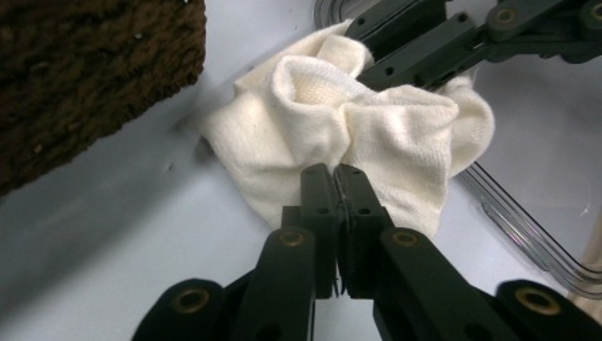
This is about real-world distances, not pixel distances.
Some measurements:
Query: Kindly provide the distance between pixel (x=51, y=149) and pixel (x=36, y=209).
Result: about 2.2cm
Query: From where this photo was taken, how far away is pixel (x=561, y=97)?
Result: about 18.9cm
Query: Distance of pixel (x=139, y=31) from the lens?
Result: about 8.3cm
